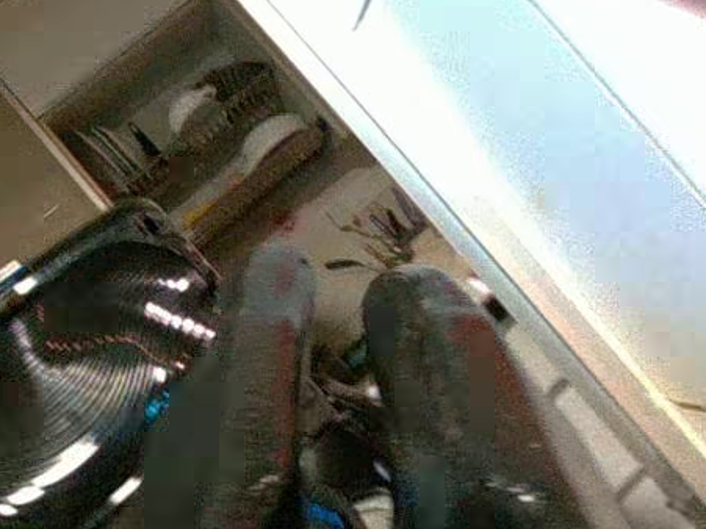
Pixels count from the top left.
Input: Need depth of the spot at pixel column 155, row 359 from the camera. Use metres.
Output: 0.805 metres, roughly.
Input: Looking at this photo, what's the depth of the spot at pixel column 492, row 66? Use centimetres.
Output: Its depth is about 28.0 centimetres.
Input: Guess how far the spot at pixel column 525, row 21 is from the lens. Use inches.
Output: Roughly 9.8 inches from the viewpoint.
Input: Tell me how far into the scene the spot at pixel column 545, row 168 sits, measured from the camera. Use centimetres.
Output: It's about 29.2 centimetres away.
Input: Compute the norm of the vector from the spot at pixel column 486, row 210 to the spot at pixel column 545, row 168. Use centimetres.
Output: 6.7 centimetres
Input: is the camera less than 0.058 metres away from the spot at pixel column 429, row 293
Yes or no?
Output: No
